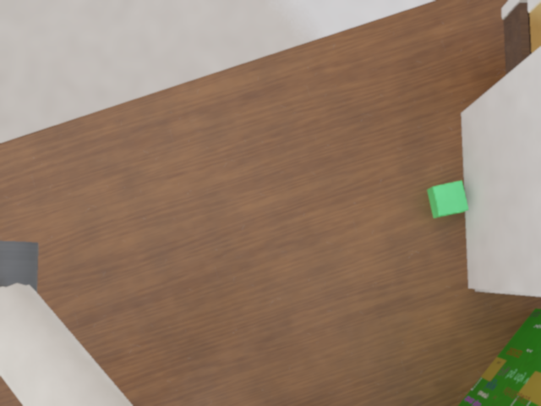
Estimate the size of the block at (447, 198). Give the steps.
Actual size ≈ 3.8 cm
Opposite edges: (430, 203), (464, 195)
Size in pixels = √((464 − 430)² + (203 − 195)²) = 35 px
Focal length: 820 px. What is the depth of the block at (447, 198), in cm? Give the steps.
Depth = focal length × actual size ÷ size in pixels = 820 × 3.8 ÷ 35 = 89.0 cm
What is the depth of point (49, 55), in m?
1.936
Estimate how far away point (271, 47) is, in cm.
193.9
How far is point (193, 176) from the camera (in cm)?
96.0
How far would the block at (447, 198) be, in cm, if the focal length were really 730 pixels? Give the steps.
Depth = focal length × actual size ÷ size in pixels = 730 × 3.8 ÷ 35 = 79.3 cm
